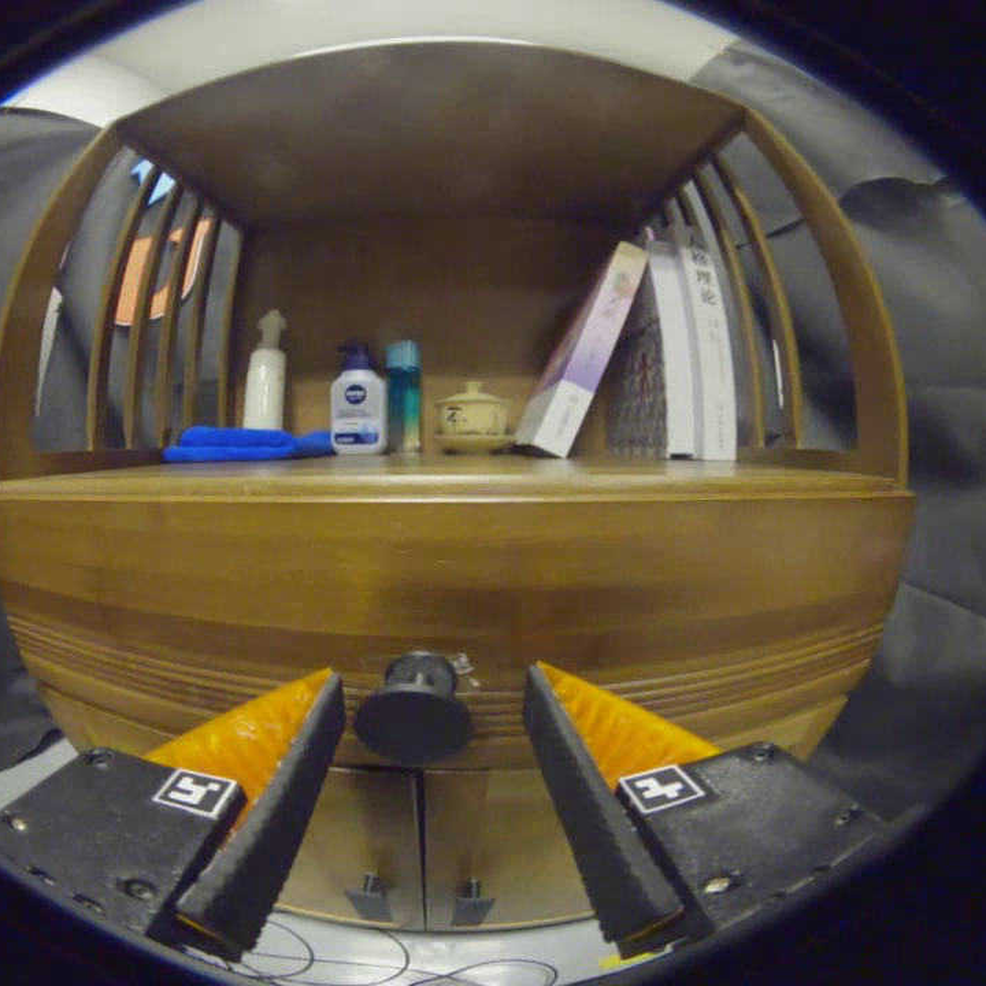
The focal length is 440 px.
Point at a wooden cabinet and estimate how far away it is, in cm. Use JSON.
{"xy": [444, 590], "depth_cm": 15.5}
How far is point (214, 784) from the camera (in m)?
0.06
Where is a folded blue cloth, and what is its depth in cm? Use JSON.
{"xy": [232, 445], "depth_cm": 37.1}
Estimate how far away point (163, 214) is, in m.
0.28
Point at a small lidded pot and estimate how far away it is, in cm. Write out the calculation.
Position in the image: (474, 415)
Opposite edges: (437, 417), (511, 417)
Span in the image = 511 - 437 = 74 px
Actual span ~ 7.5 cm
Depth = focal length * actual span / span in the image = 440 * 7.5 / 74 = 44.6 cm
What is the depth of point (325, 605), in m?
0.16
